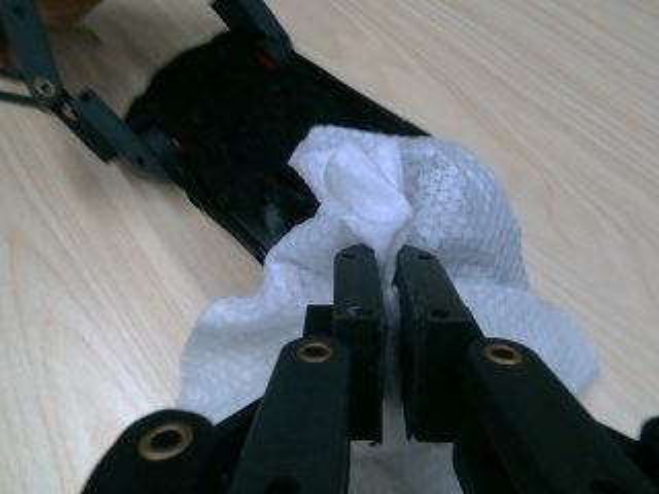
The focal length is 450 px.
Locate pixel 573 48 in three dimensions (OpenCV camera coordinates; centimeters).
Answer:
(13.0, -10.6, 23.4)

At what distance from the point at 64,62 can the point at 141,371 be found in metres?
0.17

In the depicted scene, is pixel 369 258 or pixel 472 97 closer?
pixel 369 258

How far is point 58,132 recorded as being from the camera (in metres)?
0.20

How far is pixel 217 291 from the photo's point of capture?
15.8 centimetres

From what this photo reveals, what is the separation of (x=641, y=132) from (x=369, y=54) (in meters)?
0.13

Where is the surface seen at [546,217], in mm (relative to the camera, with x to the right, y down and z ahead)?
(86, -12, 174)

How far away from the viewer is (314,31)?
242 mm

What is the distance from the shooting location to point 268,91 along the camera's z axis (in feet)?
0.56

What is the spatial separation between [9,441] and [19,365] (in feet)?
0.08

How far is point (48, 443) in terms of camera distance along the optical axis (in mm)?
132

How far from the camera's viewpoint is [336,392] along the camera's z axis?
2.32 inches

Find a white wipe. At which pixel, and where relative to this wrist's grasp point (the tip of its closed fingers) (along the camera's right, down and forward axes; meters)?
[437,206], offset (0.013, -0.015, -0.013)

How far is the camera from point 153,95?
0.17 m

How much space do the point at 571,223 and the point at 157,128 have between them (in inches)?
6.36

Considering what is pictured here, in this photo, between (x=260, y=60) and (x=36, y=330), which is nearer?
(x=36, y=330)

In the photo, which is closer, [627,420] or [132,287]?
[627,420]

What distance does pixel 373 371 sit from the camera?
0.234 ft
